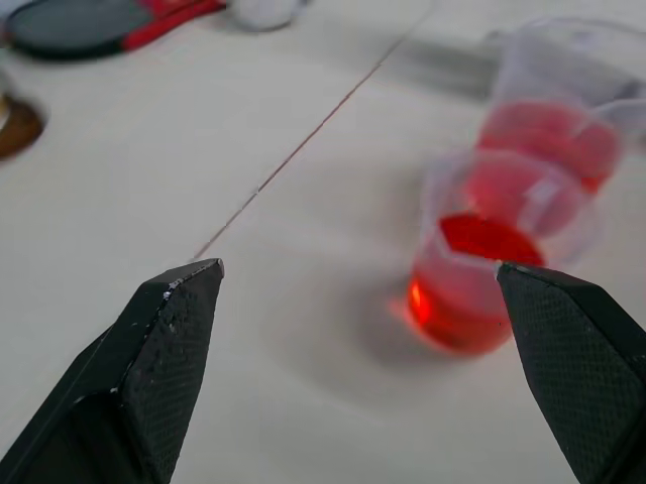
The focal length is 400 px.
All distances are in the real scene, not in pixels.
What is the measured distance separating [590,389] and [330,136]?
0.296 meters

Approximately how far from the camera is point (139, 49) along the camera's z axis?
0.433 meters

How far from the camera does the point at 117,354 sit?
0.198 feet

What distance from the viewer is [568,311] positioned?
7.3cm

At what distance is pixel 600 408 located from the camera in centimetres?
6.5

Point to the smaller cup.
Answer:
(475,272)

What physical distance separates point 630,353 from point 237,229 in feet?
0.797

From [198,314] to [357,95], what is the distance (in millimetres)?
334

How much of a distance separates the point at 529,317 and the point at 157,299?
0.252ft

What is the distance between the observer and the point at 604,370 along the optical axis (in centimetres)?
6.4

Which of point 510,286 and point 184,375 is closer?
point 184,375

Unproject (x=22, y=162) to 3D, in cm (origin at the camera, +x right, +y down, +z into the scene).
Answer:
(-24.2, -6.5, 32.0)

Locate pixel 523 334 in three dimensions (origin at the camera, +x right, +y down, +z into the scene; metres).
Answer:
(0.046, 0.021, 0.090)

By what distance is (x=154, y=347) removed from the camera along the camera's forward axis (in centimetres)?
6.4

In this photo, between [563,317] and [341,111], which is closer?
[563,317]

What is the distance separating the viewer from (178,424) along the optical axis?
72mm

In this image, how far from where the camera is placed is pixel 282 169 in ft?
1.029

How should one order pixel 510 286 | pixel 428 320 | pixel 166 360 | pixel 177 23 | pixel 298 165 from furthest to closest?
pixel 177 23, pixel 298 165, pixel 428 320, pixel 510 286, pixel 166 360
